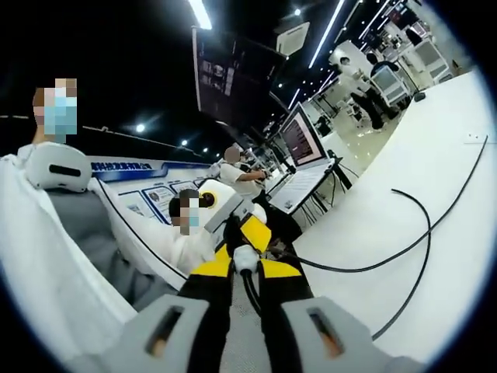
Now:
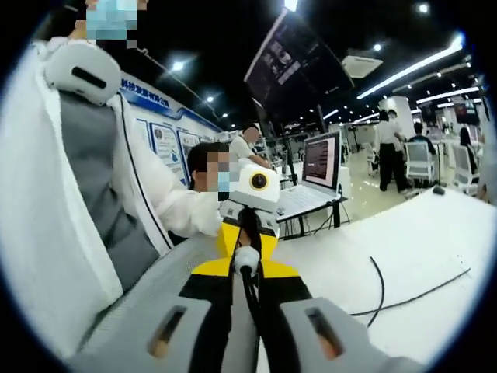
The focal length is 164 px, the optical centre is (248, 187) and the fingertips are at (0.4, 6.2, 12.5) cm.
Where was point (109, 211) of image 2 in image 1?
[123, 274]
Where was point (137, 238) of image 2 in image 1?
[158, 289]
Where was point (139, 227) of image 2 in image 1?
[158, 280]
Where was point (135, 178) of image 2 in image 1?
[141, 243]
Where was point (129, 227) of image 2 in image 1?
[149, 283]
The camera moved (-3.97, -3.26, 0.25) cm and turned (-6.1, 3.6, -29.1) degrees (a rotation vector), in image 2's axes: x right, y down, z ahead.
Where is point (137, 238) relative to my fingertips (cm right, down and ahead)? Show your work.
In image 1: (158, 289)
Lens distortion: large, but it has little effect on this depth
With the camera's turn undone = (158, 289) rotated by (6.1, -3.6, 29.1) degrees = (114, 213)
Shift in y = 213 - 238 = -25 px
Pixels from centre = 213 - 187 = 26 px
Depth = (focal length · move down - pixels from centre · move ahead) / shift = (164 · (-3.26) - 26 · 0.25) / (-25) = (-534.64 - 6.5) / (-25) = -541.14 / (-25) = 21.6 cm
Right of the camera ≈ -18.3 cm
Down from the camera ≈ 8.4 cm
Offset = (right, down, depth) - fingertips = (-18.3, 8.4, 21.6) - (0.4, 6.2, 12.5) = (-18.7, 2.2, 9.1) cm
Would the fingertips close on that exact spot? no
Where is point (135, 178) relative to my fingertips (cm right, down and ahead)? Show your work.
In image 1: (141, 243)
Lens distortion: too large to triangulate
Estimated depth ≈ 24.4 cm
Right of the camera ≈ -20.4 cm
Down from the camera ≈ -1.6 cm
Offset = (right, down, depth) - fingertips = (-20.4, -1.6, 24.4) - (0.4, 6.2, 12.5) = (-20.8, -7.8, 11.9) cm
Would the fingertips close on that exact spot? no
